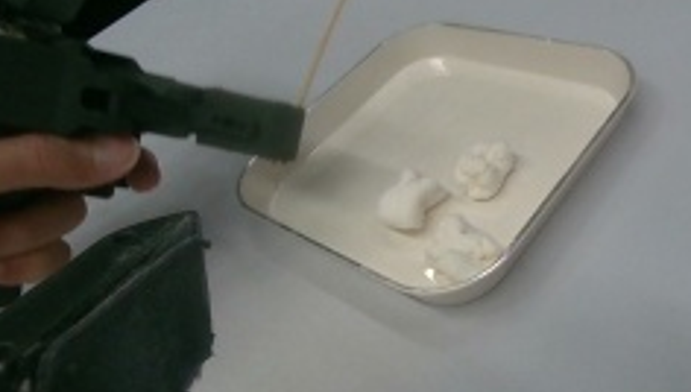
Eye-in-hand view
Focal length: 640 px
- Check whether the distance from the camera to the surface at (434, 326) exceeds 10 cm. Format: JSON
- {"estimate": true}
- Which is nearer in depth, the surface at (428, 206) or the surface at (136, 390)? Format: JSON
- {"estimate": "surface at (136, 390)"}
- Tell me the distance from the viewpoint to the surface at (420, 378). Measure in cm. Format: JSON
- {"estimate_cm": 22.0}
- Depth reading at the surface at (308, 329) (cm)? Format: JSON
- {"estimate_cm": 25.6}
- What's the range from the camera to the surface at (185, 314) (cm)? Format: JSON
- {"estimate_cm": 8.5}
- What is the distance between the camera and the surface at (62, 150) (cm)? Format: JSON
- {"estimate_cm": 25.0}
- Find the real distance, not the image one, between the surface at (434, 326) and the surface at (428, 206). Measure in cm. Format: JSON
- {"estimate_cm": 5.9}
